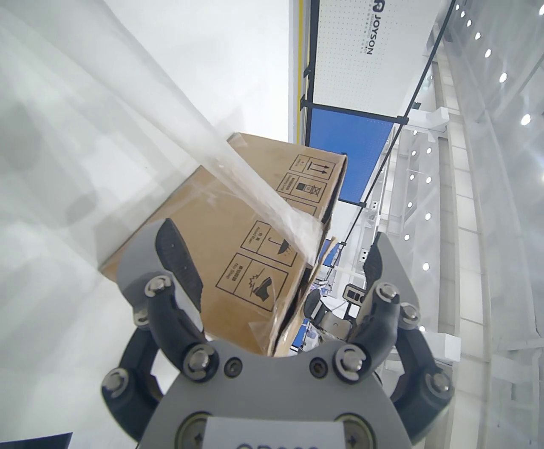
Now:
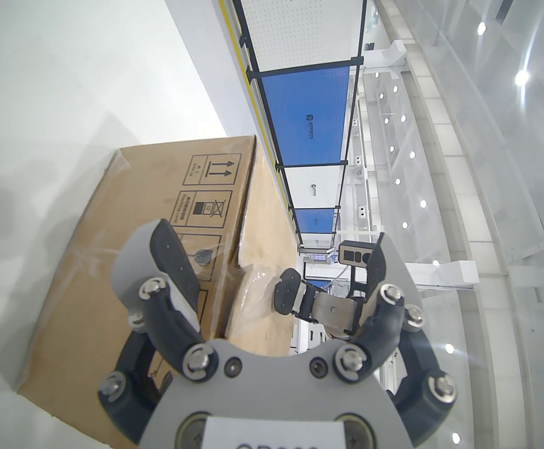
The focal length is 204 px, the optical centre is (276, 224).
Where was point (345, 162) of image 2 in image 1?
[363, 204]
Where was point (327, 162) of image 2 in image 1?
[348, 200]
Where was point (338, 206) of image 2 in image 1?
[344, 243]
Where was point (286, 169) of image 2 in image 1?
hidden
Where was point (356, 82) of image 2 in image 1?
[396, 136]
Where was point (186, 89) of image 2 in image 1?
[276, 125]
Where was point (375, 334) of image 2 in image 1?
on the gripper
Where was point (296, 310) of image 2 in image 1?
[312, 317]
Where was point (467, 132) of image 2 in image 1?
[486, 211]
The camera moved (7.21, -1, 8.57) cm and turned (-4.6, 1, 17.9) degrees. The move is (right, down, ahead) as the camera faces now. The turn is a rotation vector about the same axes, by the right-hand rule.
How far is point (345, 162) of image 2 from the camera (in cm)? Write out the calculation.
In image 1: (363, 204)
Lens distortion: small
Corrected for the turn = (363, 204) rotated by (4.6, -1, -17.9) degrees = (347, 162)
Parallax in x = 347 − 345 = 2 px, too small to triangulate
Estimated depth ≈ 313.9 cm
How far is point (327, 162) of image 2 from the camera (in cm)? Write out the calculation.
In image 1: (348, 200)
Lens distortion: small
Corrected for the turn = (348, 200) rotated by (4.6, -1, -17.9) degrees = (332, 163)
Parallax in x = 332 − 327 = 5 px, too small to triangulate
Estimated depth ≈ 316.4 cm
